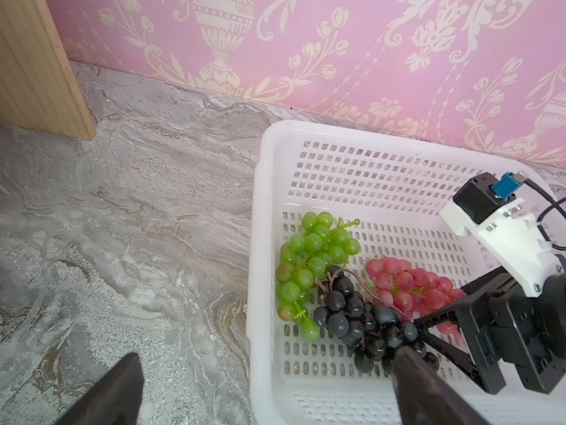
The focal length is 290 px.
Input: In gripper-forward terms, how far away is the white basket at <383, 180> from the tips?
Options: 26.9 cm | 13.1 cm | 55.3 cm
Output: 26.9 cm
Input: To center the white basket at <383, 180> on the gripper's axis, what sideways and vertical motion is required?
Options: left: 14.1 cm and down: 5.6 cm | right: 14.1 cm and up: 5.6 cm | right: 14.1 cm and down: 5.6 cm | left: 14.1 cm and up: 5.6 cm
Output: right: 14.1 cm and down: 5.6 cm
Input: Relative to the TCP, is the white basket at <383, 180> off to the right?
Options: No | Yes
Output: Yes
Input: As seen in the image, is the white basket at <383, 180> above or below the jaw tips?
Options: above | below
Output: above
